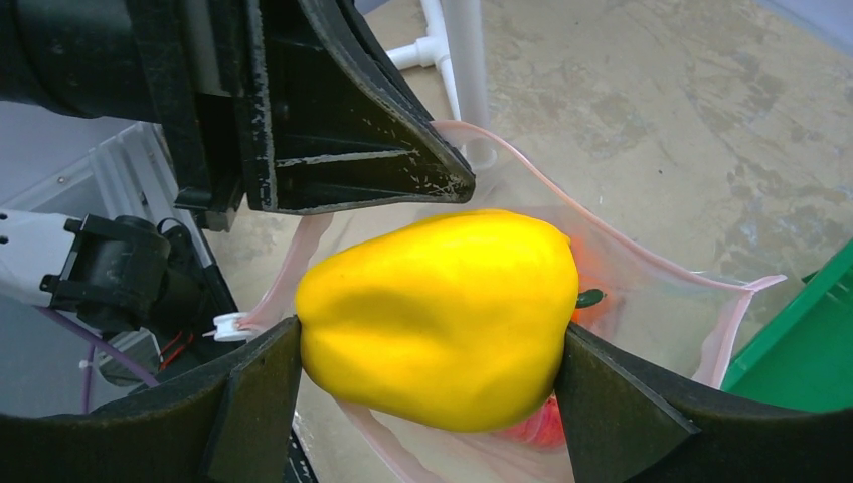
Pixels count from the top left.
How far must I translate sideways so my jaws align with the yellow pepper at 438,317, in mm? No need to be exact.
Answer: right by 3
